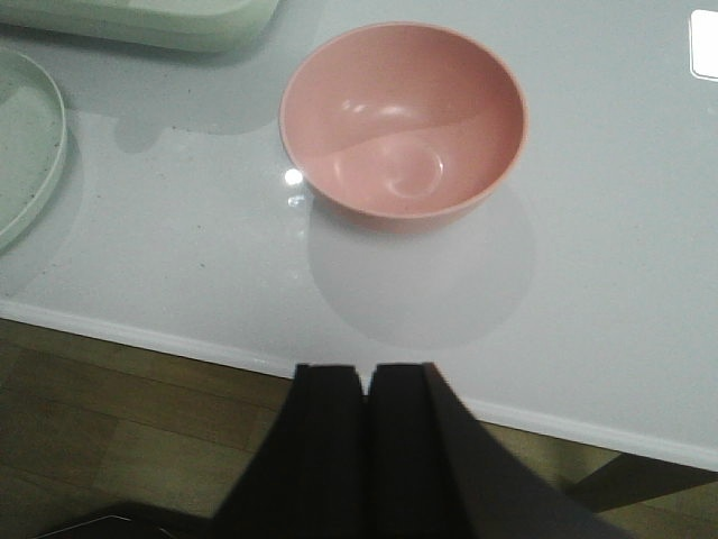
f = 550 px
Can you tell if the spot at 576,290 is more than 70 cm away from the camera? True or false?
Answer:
false
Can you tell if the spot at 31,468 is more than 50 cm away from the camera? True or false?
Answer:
true
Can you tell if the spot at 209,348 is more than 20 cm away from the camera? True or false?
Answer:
true
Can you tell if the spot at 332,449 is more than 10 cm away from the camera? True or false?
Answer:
false
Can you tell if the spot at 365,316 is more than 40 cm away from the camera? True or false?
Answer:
false
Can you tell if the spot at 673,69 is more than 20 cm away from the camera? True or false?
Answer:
true
